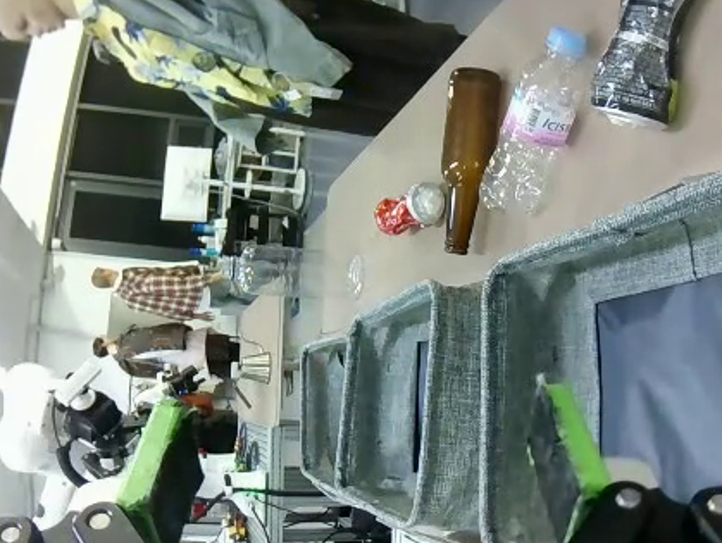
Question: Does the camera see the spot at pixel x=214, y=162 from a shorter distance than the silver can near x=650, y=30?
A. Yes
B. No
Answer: B

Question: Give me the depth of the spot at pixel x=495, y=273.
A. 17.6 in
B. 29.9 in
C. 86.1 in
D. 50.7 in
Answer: A

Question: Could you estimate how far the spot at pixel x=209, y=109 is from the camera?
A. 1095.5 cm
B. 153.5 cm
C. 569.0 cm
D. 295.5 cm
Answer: B

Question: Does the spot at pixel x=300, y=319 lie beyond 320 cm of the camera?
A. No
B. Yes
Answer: A

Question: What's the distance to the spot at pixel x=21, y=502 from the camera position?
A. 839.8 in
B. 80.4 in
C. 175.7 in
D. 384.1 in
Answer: C

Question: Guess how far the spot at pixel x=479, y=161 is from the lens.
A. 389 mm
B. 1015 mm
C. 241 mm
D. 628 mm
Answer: D

